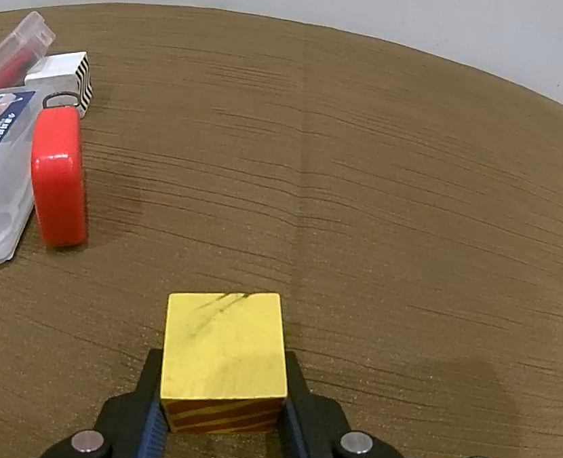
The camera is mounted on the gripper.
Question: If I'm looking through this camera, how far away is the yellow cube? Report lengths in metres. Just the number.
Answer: 0.10

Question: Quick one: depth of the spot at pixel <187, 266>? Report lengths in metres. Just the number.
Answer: 0.15

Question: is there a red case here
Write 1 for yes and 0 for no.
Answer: 1

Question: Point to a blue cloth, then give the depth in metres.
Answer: blue cloth not found

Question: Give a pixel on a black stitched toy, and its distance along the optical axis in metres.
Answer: black stitched toy not visible

